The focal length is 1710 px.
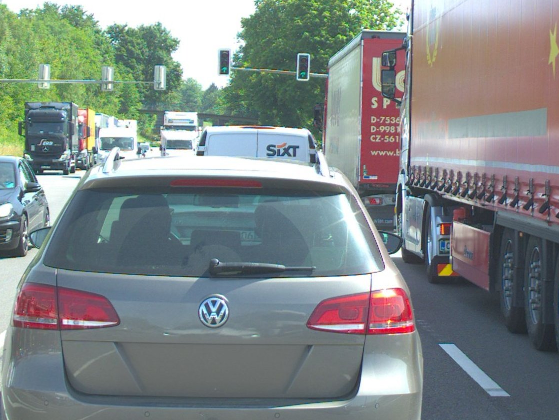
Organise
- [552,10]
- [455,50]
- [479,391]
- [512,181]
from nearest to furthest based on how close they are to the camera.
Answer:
[479,391] → [552,10] → [512,181] → [455,50]

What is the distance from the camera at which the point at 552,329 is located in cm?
1305

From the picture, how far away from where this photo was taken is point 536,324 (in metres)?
14.1

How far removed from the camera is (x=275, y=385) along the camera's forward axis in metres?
6.44

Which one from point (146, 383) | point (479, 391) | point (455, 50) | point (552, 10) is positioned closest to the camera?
point (146, 383)

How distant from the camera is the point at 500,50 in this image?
49.9 ft

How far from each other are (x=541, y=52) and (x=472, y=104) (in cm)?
414

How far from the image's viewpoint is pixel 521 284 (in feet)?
48.3

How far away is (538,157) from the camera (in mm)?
13194

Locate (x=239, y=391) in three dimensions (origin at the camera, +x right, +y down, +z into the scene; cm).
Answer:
(-15, 68, 645)

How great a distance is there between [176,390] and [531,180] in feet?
24.5

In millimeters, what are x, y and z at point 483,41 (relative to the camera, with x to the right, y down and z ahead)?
(1962, -1609, 16441)

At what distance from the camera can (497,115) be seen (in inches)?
613

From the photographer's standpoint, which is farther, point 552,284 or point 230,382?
point 552,284

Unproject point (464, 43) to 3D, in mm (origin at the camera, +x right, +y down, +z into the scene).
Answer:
(1949, -1741, 18012)

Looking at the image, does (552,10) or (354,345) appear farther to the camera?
(552,10)

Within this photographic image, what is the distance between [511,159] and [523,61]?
3.34 feet

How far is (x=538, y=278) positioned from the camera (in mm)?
13752

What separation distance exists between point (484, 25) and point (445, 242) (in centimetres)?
430

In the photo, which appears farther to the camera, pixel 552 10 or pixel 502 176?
pixel 502 176

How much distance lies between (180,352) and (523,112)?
8096 mm

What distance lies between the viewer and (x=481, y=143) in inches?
654

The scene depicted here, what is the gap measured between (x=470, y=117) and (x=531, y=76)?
4143mm
